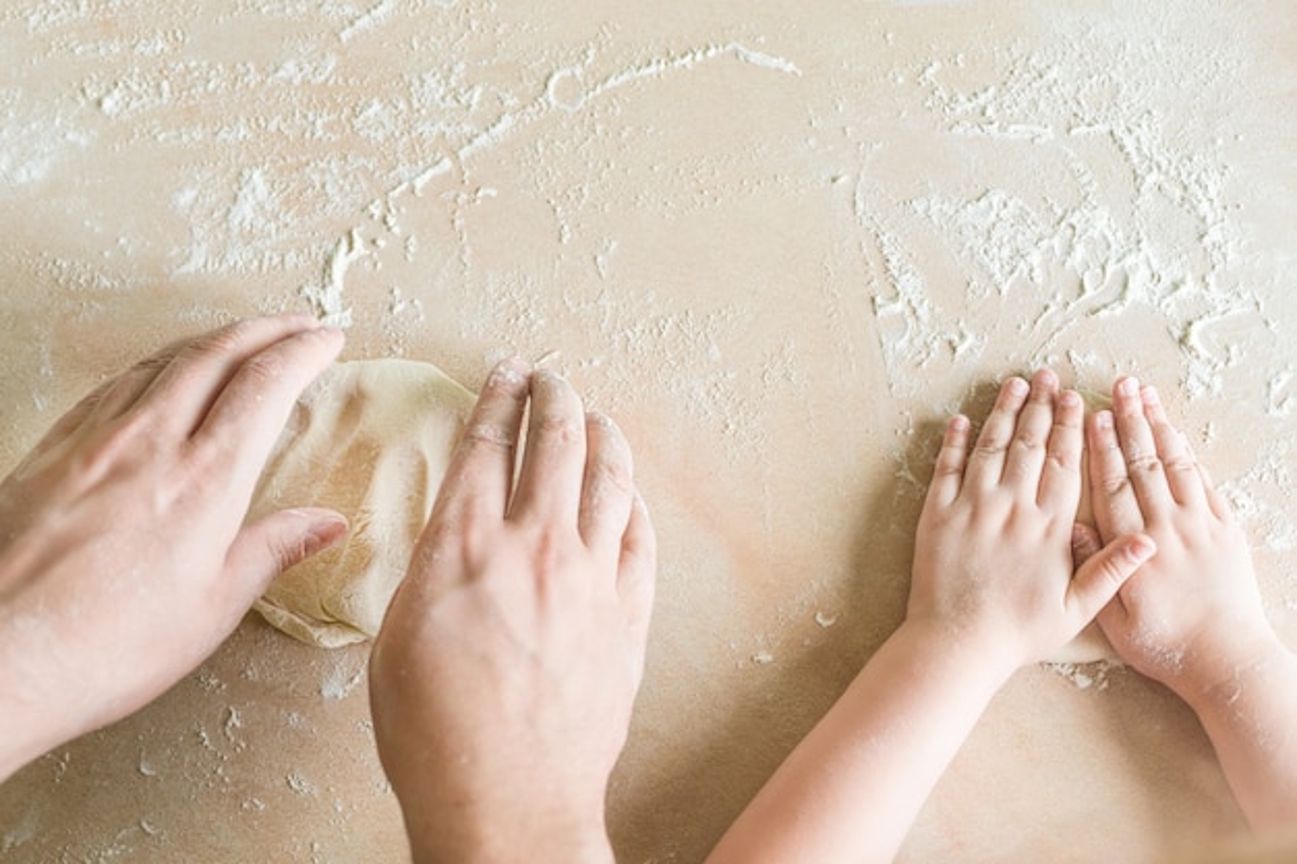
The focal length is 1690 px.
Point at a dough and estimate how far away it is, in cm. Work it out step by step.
Pixel: (365, 481)
Endpoints: (309, 643), (402, 361)
Apparent span = √((402 - 309)² + (643 - 361)²) = 297 px
Real span ≈ 12.0 cm
Distance = focal length · real span / apparent span = 1690 · 12.0 / 297 = 68.3 cm
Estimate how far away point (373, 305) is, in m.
0.737
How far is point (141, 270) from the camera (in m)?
0.734
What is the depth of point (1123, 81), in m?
0.798
